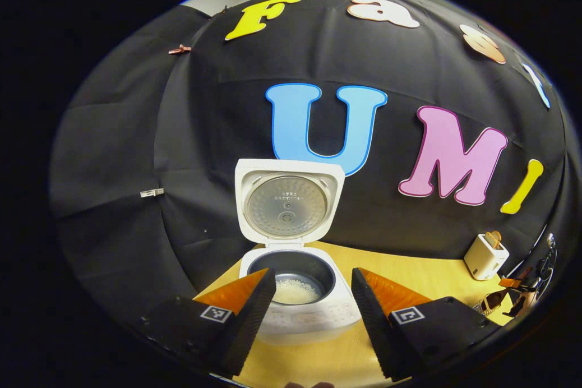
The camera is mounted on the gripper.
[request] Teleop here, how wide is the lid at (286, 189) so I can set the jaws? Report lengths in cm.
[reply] The breadth of the lid at (286, 189) is about 22.1 centimeters.
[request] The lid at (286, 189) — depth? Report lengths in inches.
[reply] Seen from the camera, the lid at (286, 189) lies at a depth of 14.5 inches.
